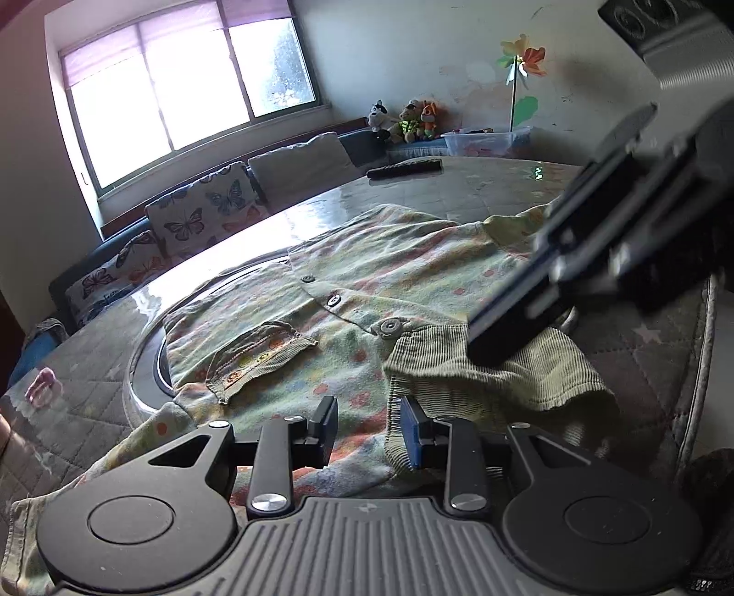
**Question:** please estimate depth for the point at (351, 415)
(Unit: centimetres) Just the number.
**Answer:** 17.6

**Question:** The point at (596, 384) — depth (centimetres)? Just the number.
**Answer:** 11.7

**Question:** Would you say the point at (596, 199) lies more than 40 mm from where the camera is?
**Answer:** yep

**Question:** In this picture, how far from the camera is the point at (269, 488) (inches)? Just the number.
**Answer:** 2.5

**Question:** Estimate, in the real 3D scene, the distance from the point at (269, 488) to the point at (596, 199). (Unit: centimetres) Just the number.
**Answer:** 15.1

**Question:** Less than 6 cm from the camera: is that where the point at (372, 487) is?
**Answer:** nope

